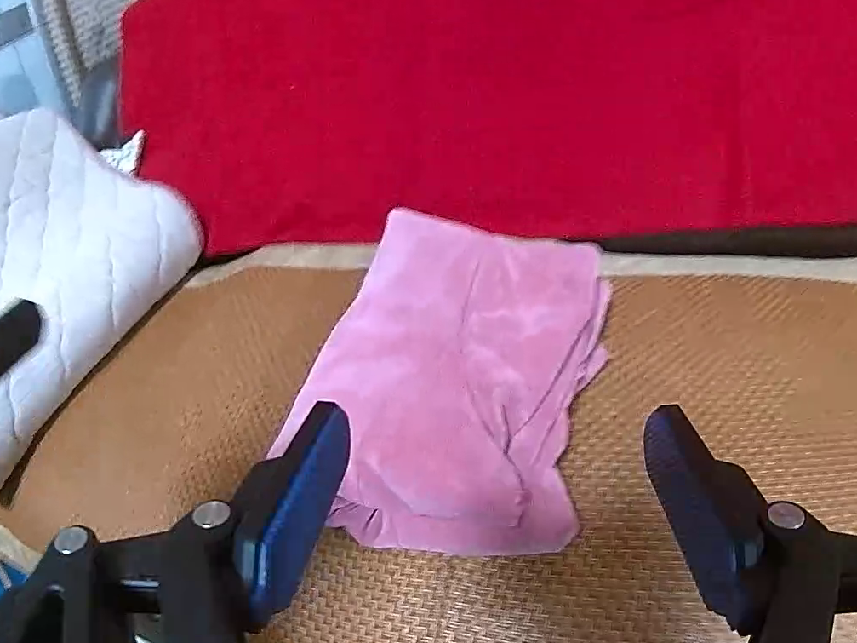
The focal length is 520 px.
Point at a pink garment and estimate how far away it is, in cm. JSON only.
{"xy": [471, 393], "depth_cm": 34.9}
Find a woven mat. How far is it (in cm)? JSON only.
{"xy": [778, 375], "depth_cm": 40.0}
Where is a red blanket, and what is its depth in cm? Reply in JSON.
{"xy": [524, 51], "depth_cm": 62.3}
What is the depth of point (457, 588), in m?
0.31
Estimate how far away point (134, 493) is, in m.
0.38
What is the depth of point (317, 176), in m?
0.70
